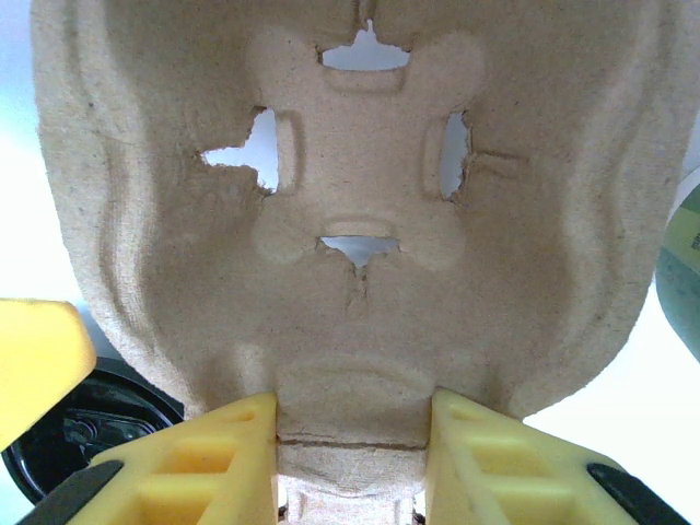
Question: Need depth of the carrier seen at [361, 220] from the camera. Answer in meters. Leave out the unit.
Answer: 0.111

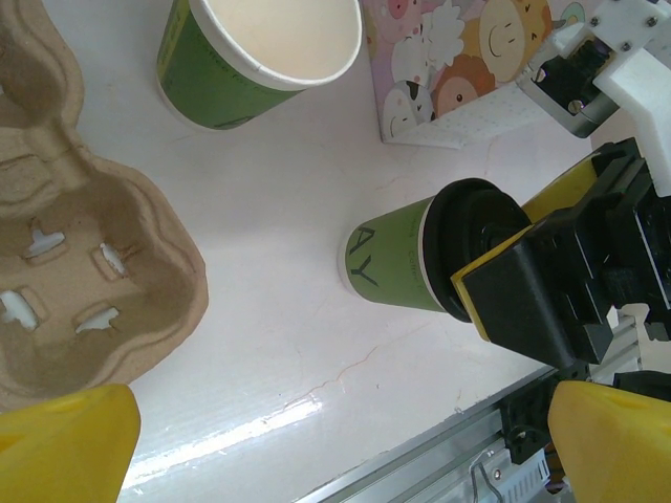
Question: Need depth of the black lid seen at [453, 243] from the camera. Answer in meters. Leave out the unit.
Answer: 0.227

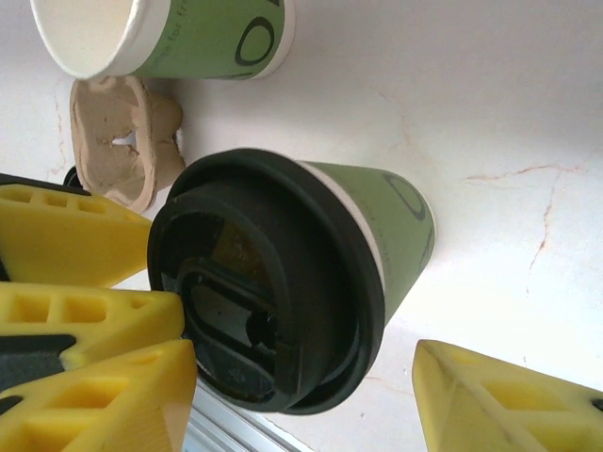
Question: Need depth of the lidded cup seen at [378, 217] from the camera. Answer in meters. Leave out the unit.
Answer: 0.122

